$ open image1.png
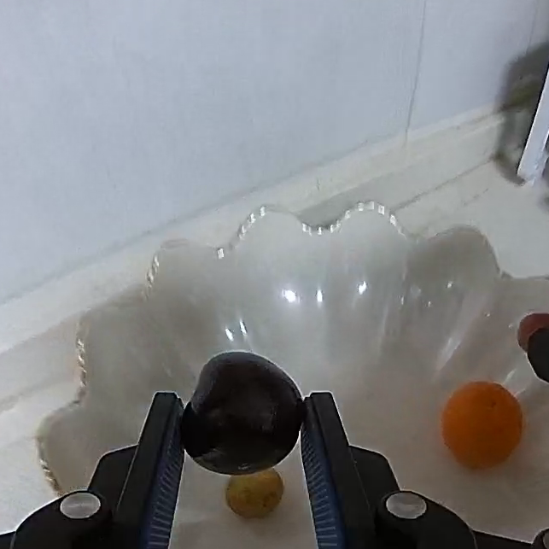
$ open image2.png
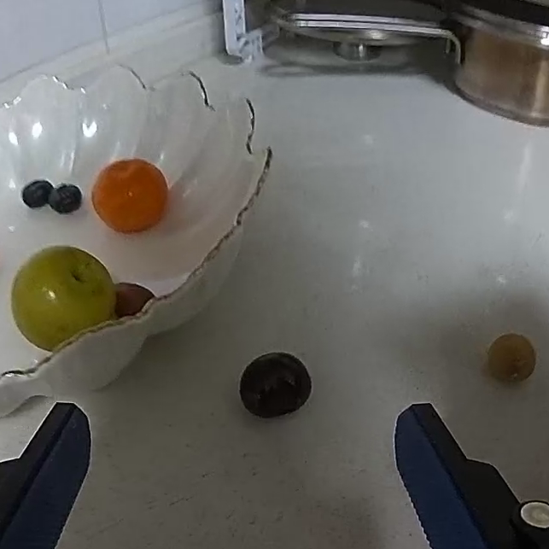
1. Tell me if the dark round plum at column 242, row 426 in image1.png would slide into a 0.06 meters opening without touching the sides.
yep
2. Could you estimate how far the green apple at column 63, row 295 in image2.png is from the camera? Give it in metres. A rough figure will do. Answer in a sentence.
Its depth is about 0.21 meters.
